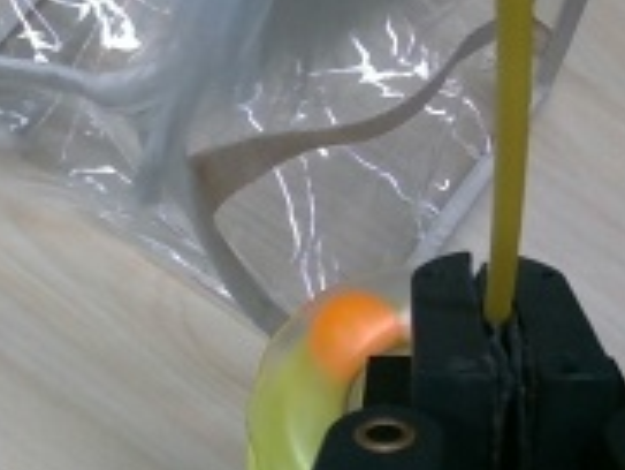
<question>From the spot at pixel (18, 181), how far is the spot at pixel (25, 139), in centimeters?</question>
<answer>2.1 centimeters</answer>
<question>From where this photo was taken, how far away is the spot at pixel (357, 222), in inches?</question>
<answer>14.9 inches</answer>
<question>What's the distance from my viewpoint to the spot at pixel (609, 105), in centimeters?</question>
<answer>39.8 centimeters</answer>
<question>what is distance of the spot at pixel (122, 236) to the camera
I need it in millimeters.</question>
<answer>377 millimeters</answer>
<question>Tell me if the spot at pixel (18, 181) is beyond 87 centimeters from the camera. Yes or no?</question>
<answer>No</answer>
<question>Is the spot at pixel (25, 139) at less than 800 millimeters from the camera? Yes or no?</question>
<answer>Yes</answer>
